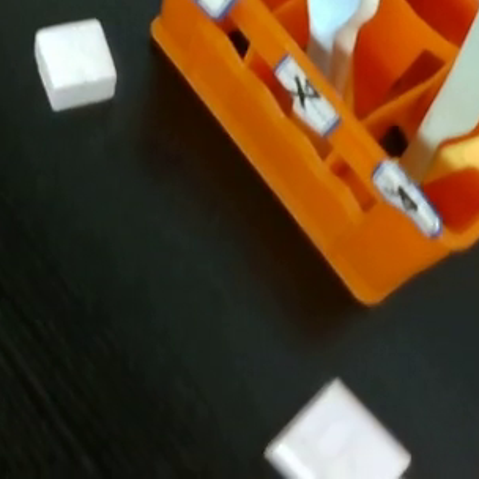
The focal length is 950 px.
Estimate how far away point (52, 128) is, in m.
0.493
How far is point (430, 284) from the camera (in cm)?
51.4
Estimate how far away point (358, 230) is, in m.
0.454
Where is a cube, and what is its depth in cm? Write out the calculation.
Pixel: (73, 52)
Edge pixels: (66, 24), (85, 104)
Size in pixels = √((85 - 66)² + (104 - 24)²) = 82 px
Physical size ≈ 4.2 cm
Distance from the camera = focal length × physical size / size in pixels = 950 × 4.2 / 82 = 48.7 cm
